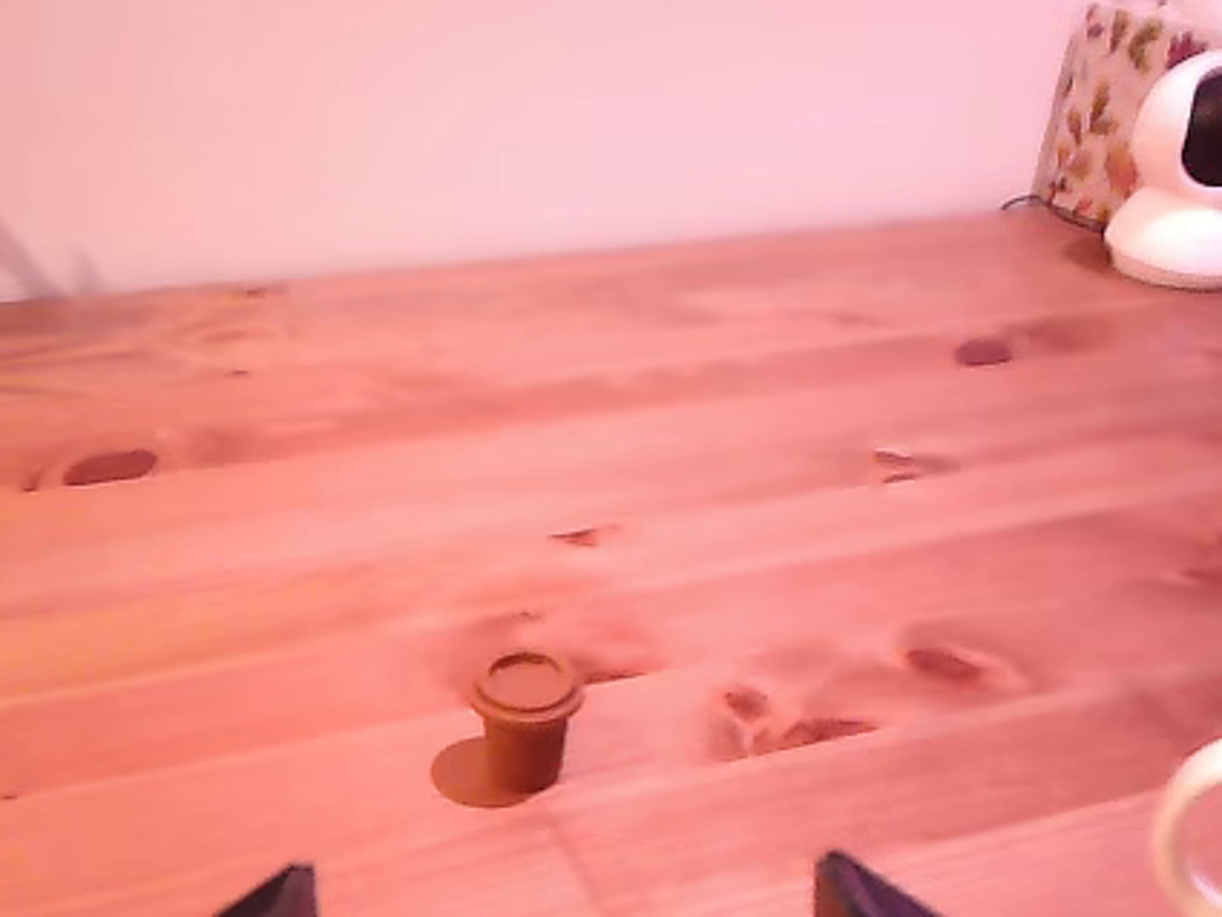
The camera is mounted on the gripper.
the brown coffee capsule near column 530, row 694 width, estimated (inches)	1.0
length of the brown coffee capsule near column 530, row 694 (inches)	1.5
